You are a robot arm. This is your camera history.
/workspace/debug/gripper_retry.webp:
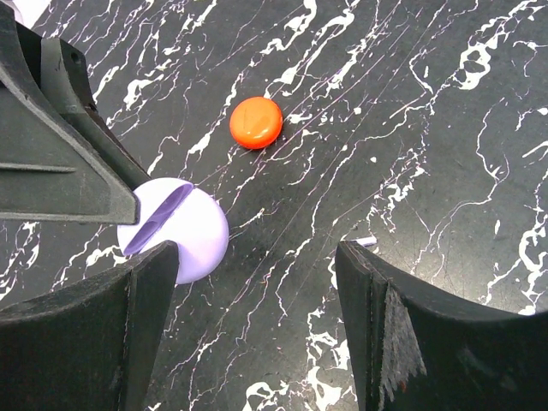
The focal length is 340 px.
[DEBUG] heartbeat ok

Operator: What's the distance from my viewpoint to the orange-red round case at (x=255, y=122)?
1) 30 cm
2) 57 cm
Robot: 1
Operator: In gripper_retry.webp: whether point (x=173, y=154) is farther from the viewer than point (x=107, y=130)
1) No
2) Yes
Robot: 2
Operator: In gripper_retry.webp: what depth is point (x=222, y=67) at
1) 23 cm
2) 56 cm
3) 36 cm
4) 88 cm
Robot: 3
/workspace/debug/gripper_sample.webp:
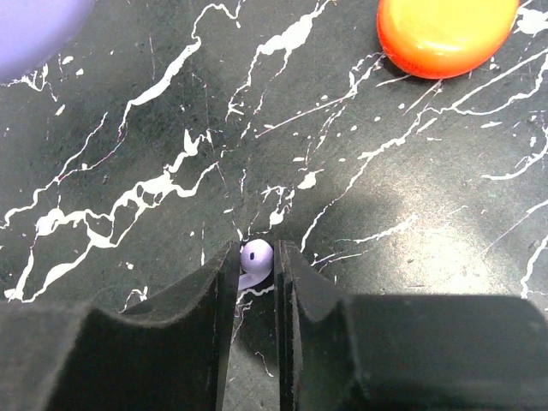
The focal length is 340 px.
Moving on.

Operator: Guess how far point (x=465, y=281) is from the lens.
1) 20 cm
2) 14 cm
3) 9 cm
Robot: 2
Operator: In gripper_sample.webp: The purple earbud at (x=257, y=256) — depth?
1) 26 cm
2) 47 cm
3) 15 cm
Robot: 3
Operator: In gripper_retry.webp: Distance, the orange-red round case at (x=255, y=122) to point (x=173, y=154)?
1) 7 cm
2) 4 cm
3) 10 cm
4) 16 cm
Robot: 3
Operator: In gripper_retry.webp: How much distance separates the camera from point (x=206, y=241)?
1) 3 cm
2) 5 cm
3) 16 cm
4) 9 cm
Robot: 3
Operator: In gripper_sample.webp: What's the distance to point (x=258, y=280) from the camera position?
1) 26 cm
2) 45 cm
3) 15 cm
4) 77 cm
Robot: 3
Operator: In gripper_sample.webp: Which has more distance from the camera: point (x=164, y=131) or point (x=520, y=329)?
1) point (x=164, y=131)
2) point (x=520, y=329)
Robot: 1
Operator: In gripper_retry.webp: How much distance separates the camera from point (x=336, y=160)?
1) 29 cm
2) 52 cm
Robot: 1
